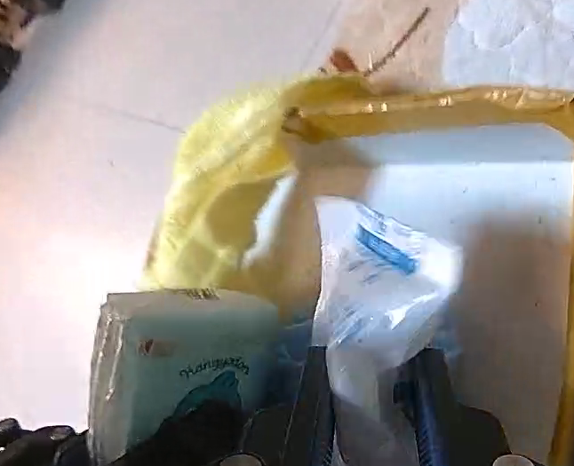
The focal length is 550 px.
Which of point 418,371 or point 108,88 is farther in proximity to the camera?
point 108,88

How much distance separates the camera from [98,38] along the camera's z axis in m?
1.713

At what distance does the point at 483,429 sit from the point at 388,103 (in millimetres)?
107

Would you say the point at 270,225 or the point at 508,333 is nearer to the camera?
the point at 508,333

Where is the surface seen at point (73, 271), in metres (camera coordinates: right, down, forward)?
(-0.530, 0.092, 1.279)

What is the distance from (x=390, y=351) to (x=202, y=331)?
0.061 metres

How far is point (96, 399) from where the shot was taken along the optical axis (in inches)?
5.86

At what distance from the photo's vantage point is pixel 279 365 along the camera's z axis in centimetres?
17.6

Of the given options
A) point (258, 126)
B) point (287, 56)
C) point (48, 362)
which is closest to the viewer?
point (258, 126)

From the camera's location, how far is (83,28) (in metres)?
1.877

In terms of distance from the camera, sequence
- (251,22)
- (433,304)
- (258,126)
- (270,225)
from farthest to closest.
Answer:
1. (251,22)
2. (270,225)
3. (258,126)
4. (433,304)

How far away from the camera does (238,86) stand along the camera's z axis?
104.4cm

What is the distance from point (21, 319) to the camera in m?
1.426

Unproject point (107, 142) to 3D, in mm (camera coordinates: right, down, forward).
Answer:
(-471, -232, 1364)

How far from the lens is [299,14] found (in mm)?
1001

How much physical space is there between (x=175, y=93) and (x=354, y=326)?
116.3 cm

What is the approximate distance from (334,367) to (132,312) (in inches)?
2.29

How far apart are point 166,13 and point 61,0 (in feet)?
4.050

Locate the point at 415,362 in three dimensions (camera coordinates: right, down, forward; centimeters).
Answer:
(2.7, 2.8, 11.4)

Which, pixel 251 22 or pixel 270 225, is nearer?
pixel 270 225

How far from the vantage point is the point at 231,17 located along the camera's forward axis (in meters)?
1.164

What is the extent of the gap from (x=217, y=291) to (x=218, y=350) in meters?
0.021

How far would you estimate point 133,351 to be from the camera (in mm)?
142
